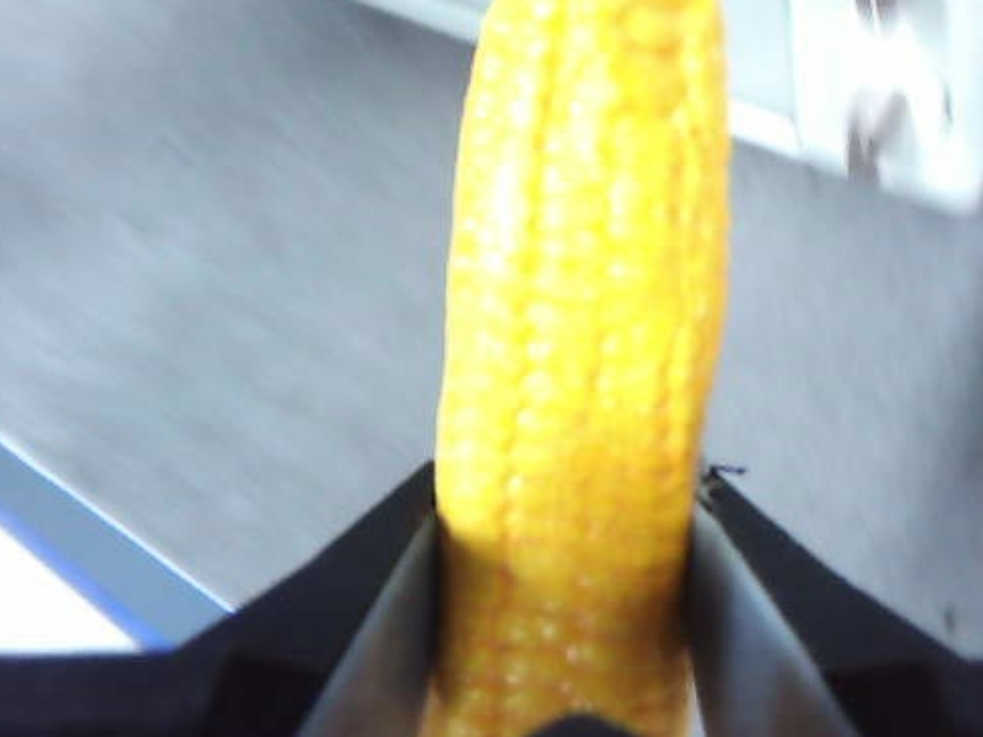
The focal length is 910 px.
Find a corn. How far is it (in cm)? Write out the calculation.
Pixel: (588, 208)
Endpoints: (446, 330), (718, 350)
Apparent size = √((718 − 446)² + (350 − 330)²) = 273 px
Physical size ≈ 3.2 cm
Depth = focal length × physical size / apparent size = 910 × 3.2 / 273 = 10.7 cm
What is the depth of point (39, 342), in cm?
43.4
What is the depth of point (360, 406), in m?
0.380
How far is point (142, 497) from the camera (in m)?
0.390
